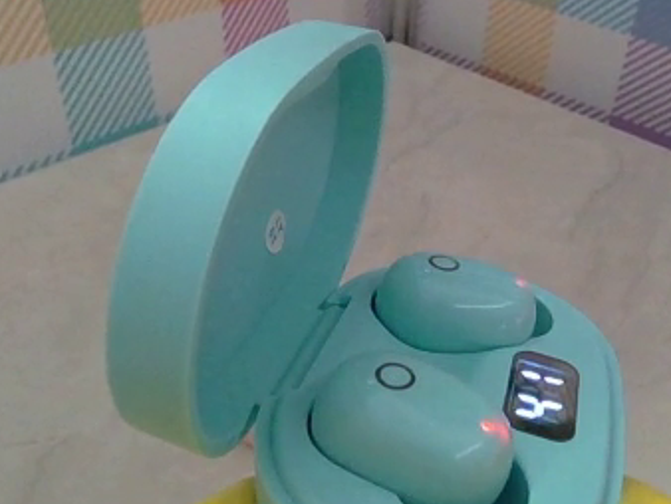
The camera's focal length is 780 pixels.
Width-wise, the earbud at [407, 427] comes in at 1.3 cm.
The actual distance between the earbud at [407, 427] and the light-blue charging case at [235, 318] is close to 2.4 cm.
